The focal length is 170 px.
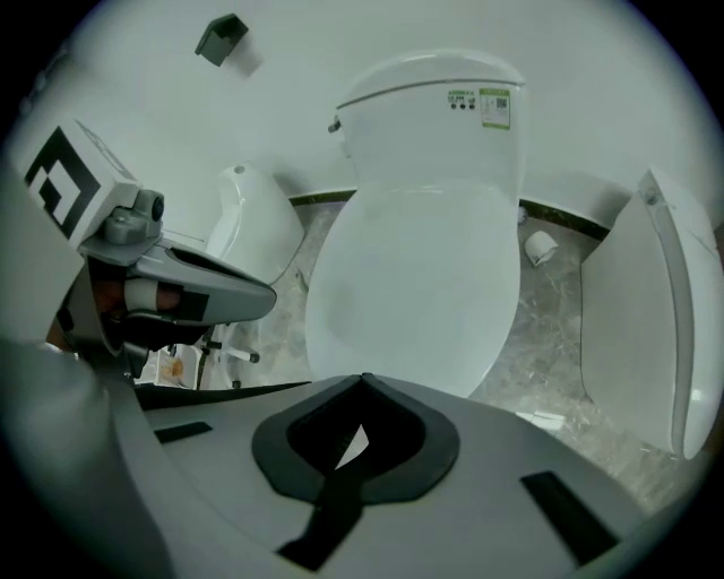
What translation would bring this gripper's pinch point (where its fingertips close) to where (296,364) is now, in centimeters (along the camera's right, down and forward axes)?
(-34.2, 32.9, 73.4)

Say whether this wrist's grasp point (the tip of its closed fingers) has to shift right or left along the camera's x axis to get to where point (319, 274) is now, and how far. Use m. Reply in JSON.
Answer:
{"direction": "left", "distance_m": 0.078}

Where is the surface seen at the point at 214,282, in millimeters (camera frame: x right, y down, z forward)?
(-83, -6, 79)

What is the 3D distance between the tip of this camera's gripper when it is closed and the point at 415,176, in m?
0.419

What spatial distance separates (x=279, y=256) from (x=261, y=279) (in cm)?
19.0

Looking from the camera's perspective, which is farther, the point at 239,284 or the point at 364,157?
the point at 364,157

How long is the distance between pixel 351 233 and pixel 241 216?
69.1cm

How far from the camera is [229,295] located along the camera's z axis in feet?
0.281

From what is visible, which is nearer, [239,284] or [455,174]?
[239,284]

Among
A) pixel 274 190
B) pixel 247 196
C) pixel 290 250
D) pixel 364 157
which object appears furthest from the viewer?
pixel 290 250

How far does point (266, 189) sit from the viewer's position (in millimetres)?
734

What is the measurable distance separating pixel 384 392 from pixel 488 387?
0.686 meters

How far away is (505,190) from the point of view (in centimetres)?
25.9

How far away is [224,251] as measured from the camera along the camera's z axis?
69.6 cm

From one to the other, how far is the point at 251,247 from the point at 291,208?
349mm

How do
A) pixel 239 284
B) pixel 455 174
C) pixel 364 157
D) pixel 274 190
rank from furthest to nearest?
pixel 274 190 > pixel 364 157 > pixel 455 174 > pixel 239 284

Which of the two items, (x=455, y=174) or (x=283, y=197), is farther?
(x=283, y=197)

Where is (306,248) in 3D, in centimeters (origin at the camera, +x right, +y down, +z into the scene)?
(-37.1, -29.6, 107.3)

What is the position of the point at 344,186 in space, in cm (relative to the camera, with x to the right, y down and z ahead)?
(-10.7, -64.2, 92.2)

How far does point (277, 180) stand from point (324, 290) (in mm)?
1200

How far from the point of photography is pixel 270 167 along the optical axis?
0.906 meters

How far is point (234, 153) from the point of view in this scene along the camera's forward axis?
79.9 cm

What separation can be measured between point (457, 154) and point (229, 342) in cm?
145.7

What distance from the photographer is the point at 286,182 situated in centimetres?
103.8

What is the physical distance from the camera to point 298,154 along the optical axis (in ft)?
2.473

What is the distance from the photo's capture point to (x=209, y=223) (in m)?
0.971

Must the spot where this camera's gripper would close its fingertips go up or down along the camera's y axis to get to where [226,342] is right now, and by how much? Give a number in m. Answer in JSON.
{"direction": "down", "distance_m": 0.283}
